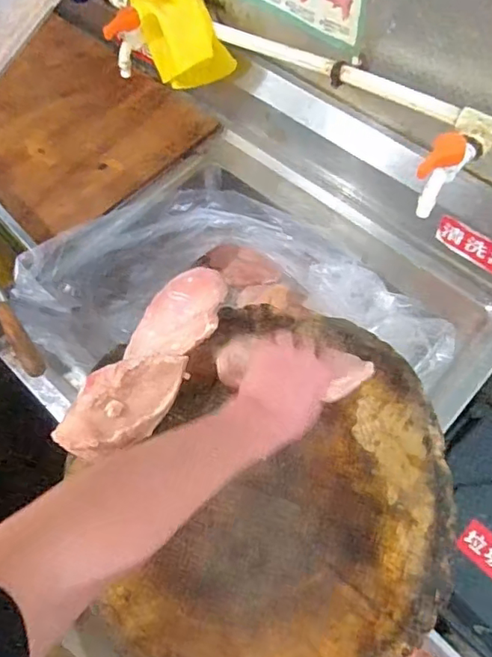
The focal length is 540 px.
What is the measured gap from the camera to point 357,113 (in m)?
0.769

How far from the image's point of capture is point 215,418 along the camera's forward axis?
49.1 centimetres

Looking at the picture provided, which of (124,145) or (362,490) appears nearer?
(362,490)

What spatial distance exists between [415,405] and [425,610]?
0.687ft

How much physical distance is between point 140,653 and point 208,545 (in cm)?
11.6

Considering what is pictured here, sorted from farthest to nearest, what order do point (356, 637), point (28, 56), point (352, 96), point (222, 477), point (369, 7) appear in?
point (28, 56) > point (352, 96) > point (369, 7) > point (356, 637) > point (222, 477)

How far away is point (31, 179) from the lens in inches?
34.23

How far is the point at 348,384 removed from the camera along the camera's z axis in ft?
2.009

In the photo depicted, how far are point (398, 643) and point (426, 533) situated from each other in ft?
0.350

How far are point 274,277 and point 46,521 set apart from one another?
2.483ft

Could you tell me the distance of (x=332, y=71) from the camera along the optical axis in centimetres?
70.0

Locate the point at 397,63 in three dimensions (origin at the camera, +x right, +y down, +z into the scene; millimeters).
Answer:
(186, -326, 671)

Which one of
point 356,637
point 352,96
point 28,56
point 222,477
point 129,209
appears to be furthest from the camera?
point 28,56

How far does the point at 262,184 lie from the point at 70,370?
1.462 ft

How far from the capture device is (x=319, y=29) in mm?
723

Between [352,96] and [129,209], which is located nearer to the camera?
[352,96]

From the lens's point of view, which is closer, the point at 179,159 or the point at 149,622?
the point at 149,622

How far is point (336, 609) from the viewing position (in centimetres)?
53.8

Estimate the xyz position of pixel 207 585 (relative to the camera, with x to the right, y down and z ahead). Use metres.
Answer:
(-0.039, 0.261, 0.554)

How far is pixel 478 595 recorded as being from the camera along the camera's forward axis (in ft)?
2.989

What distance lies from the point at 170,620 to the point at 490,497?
2.248ft

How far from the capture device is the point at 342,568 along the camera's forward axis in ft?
1.835

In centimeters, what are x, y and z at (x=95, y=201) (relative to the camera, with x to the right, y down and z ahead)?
(-24.6, -20.7, 87.7)
